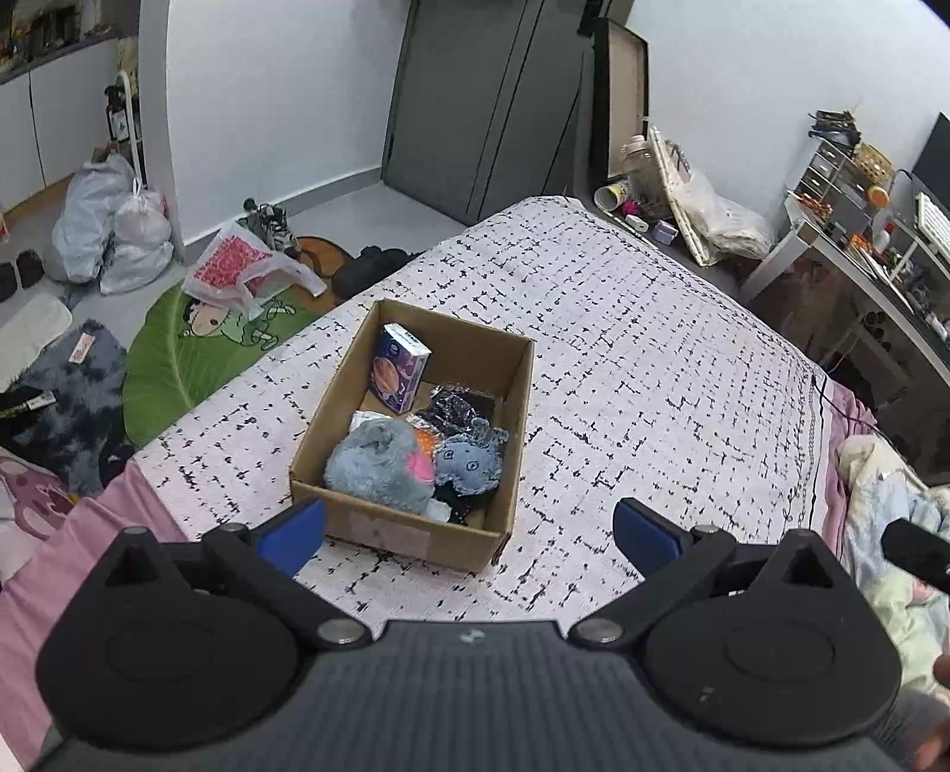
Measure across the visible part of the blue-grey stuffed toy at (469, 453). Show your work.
Real size: about 6.6 cm
Edges: (461, 494), (476, 418)
Size in pixels = sqrt((476 - 461)^2 + (494 - 418)^2) = 77 px
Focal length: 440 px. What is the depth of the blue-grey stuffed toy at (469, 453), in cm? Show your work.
Distance = focal length * real size / size in pixels = 440 * 6.6 / 77 = 37.7 cm
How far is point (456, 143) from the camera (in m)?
1.400
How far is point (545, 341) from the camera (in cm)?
53.7
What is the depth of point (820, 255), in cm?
82.3
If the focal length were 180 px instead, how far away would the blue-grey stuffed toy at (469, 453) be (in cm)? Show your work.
Distance = focal length * real size / size in pixels = 180 * 6.6 / 77 = 15.4 cm
